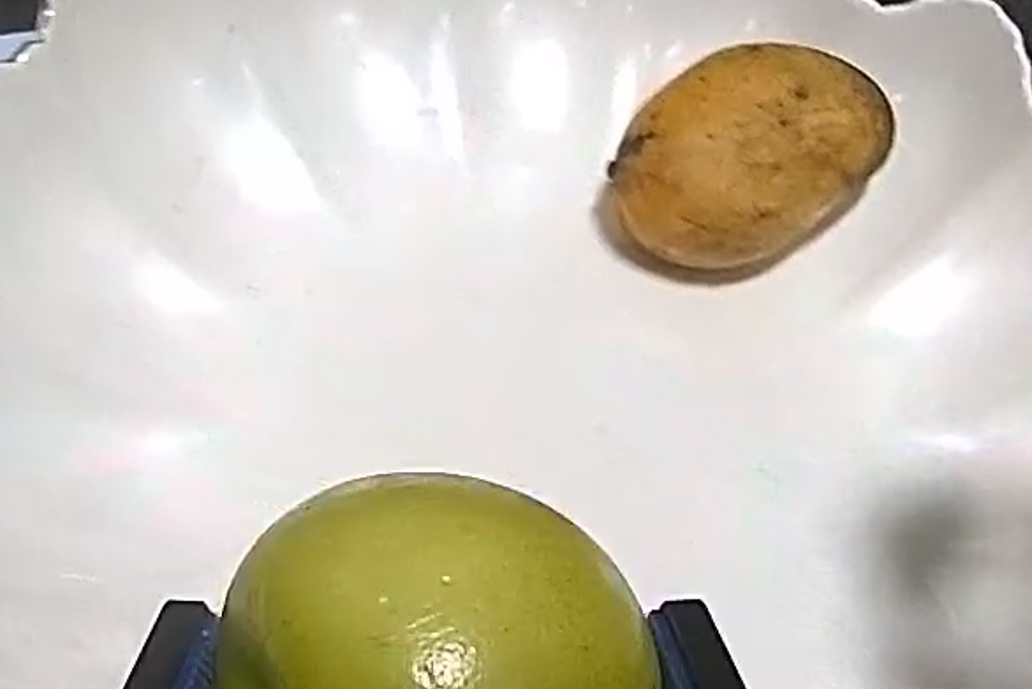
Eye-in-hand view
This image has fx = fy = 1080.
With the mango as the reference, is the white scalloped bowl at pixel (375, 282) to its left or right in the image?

left

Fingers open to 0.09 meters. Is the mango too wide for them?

no

